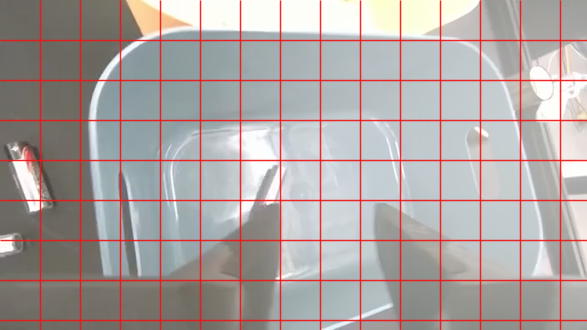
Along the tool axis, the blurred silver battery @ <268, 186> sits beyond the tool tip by 0.157 m.
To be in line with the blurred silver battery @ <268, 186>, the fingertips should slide 0.034 m to the left.
